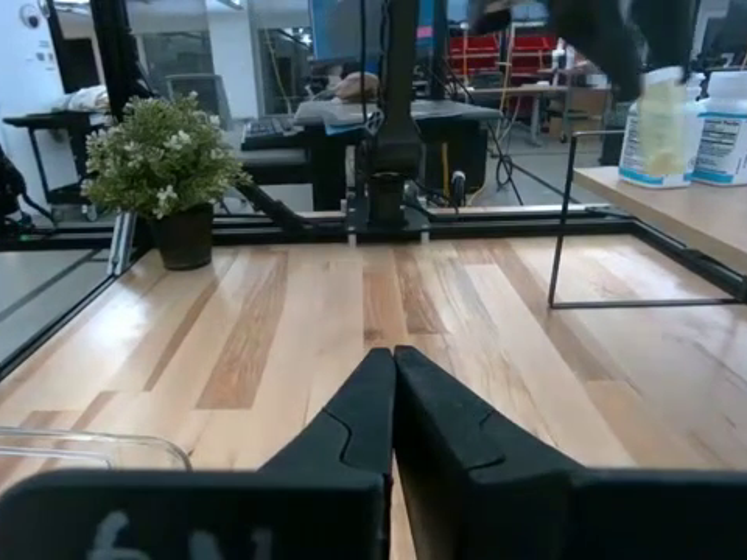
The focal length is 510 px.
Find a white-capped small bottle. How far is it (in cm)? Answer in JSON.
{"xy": [736, 115], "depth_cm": 37.3}
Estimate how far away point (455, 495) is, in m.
0.063
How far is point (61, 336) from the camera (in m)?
0.515
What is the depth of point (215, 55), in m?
3.284
